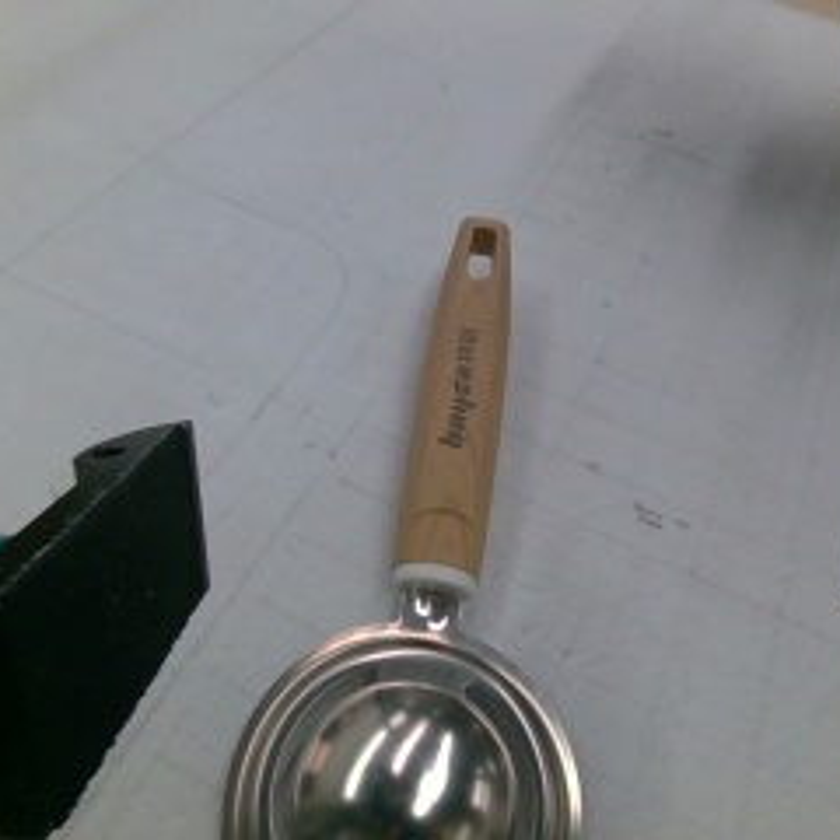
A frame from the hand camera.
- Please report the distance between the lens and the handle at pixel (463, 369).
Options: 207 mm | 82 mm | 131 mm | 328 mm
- 207 mm
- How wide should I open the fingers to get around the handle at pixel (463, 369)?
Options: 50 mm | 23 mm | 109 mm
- 23 mm
